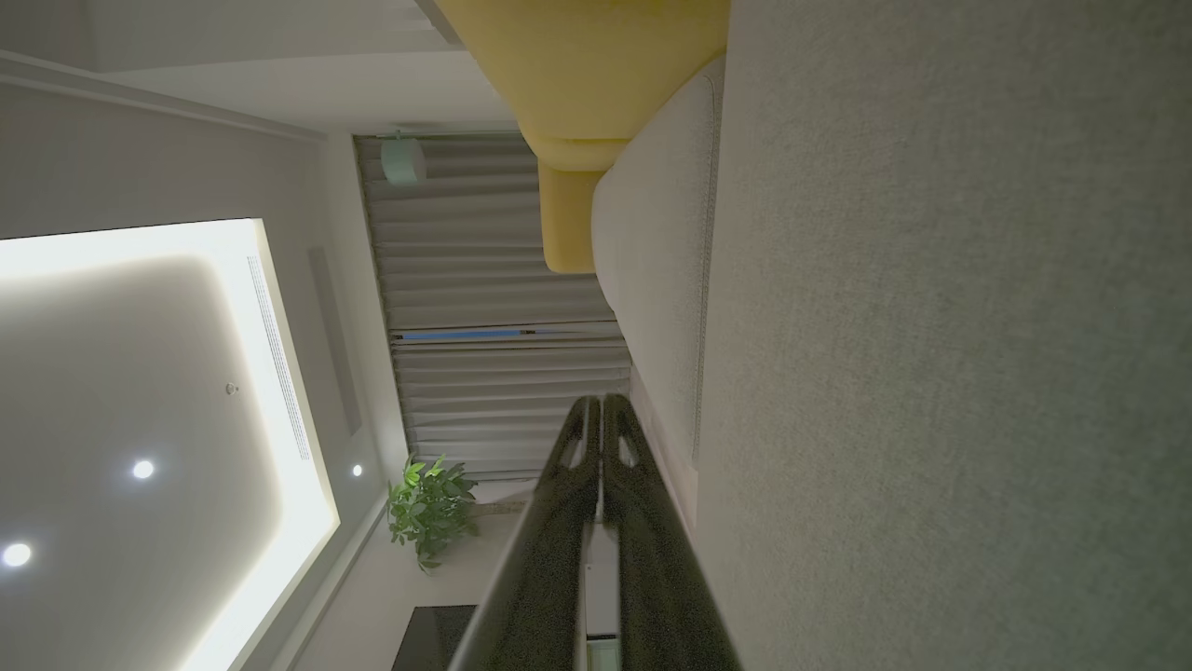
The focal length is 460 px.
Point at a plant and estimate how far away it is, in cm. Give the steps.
Position in the image: (432, 499)
Endpoints: (392, 539), (466, 480)
Apparent size = √((466 - 392)² + (539 - 480)²) = 95 px
True size ≈ 70.9 cm
Depth = focal length · true size / apparent size = 460 · 70.9 / 95 = 343.3 cm
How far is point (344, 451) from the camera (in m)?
3.596
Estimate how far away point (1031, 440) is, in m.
0.114
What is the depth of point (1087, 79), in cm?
9.6
